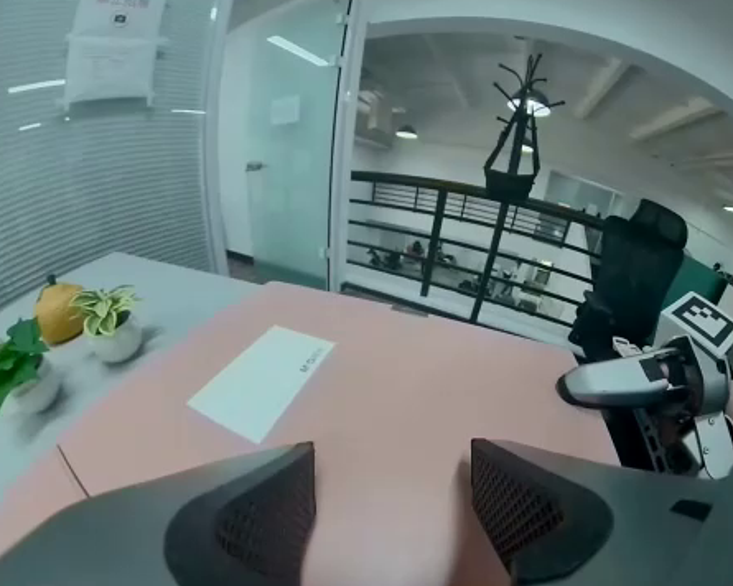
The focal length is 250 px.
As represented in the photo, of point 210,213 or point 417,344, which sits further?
point 210,213

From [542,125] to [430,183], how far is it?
3.274 m

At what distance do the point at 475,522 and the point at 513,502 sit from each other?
0.035 metres

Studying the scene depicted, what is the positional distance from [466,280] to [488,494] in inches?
86.34

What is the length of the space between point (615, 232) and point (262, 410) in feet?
5.069

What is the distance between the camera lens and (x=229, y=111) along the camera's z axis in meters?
1.937

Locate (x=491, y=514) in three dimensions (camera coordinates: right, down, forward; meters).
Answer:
(0.042, 0.077, 0.060)

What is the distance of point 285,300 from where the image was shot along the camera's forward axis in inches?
9.10

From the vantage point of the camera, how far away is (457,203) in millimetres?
1854

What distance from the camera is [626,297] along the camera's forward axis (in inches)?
30.31

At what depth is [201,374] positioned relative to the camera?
0.123 metres

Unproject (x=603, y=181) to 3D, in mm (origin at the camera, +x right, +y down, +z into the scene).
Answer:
(3742, -1945, 2866)

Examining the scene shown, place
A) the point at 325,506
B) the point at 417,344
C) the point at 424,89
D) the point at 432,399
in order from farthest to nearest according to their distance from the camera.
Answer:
the point at 424,89 > the point at 417,344 > the point at 432,399 > the point at 325,506

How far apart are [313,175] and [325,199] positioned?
207 millimetres

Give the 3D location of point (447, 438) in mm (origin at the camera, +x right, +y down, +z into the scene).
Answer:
(40, 73, 108)

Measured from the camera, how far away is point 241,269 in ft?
8.080

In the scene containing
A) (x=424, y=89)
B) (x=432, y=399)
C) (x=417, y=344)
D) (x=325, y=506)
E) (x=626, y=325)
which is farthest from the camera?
(x=424, y=89)

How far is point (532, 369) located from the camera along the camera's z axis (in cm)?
15.6

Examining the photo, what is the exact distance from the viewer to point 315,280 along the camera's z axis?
213.0cm

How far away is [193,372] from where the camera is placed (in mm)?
123

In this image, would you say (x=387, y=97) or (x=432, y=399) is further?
(x=387, y=97)

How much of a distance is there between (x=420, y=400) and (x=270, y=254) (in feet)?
7.741

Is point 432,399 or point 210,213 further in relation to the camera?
point 210,213
